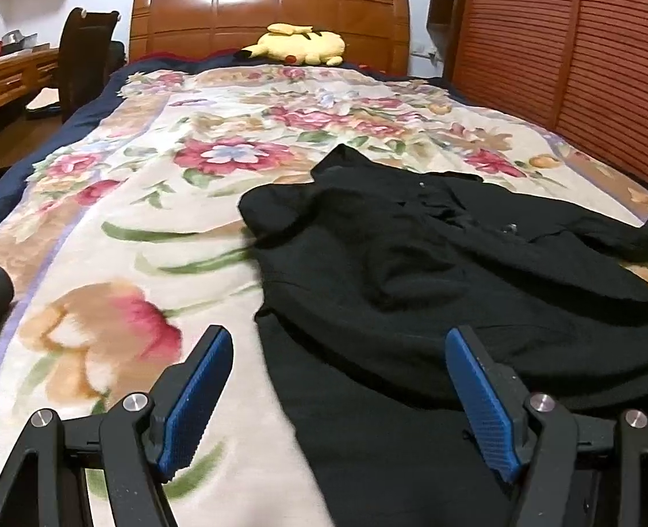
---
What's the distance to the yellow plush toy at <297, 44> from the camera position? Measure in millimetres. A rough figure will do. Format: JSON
{"result_mm": 1257}
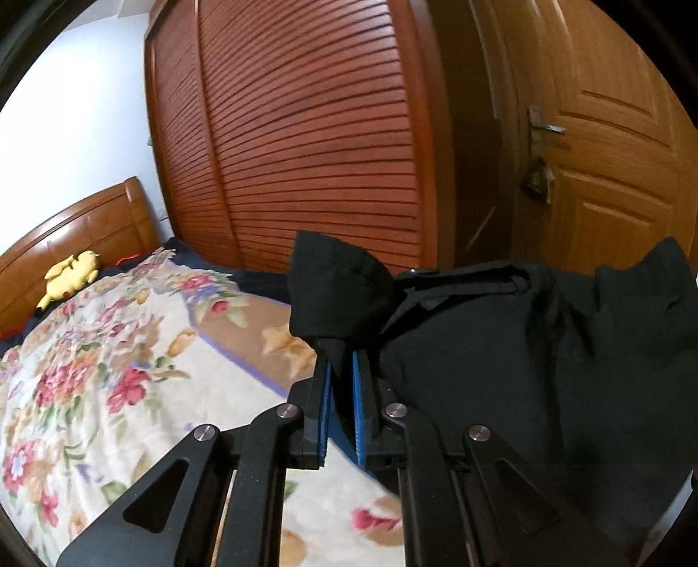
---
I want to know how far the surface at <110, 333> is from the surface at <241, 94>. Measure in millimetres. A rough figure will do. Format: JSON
{"result_mm": 758}
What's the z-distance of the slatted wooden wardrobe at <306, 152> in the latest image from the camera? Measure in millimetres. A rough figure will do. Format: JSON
{"result_mm": 471}
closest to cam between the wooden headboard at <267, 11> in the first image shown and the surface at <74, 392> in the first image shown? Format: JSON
{"result": "surface at <74, 392> in the first image shown"}
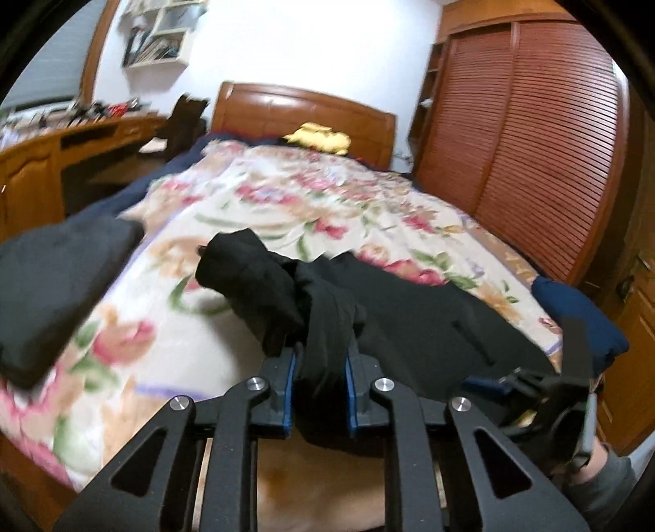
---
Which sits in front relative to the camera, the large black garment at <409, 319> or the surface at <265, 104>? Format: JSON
{"result": "large black garment at <409, 319>"}
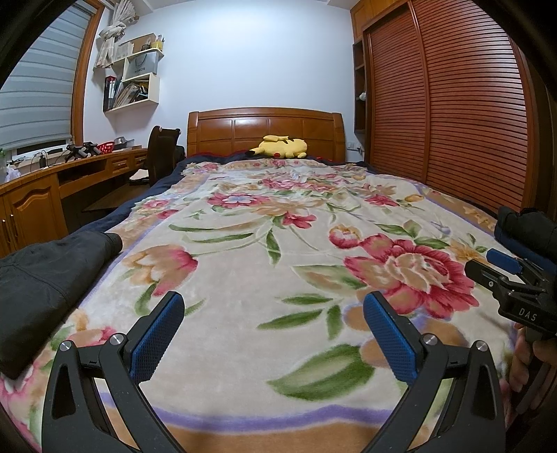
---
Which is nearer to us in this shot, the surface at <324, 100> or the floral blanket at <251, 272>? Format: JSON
{"result": "floral blanket at <251, 272>"}
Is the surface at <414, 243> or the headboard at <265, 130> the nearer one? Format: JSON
{"result": "surface at <414, 243>"}
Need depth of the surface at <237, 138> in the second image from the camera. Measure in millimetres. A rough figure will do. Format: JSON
{"result_mm": 570}
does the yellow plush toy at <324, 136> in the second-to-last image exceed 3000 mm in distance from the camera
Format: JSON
{"result": false}
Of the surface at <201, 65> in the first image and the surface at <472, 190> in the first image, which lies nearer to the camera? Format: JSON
{"result": "surface at <472, 190> in the first image"}
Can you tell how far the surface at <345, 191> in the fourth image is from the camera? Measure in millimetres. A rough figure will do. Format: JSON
{"result_mm": 781}
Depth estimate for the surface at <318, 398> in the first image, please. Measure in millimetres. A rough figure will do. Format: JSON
{"result_mm": 201}
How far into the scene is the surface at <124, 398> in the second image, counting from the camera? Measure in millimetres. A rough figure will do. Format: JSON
{"result_mm": 373}
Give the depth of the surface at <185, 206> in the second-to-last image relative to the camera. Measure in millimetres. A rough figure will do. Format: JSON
{"result_mm": 513}
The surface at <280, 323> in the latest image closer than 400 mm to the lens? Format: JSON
{"result": true}
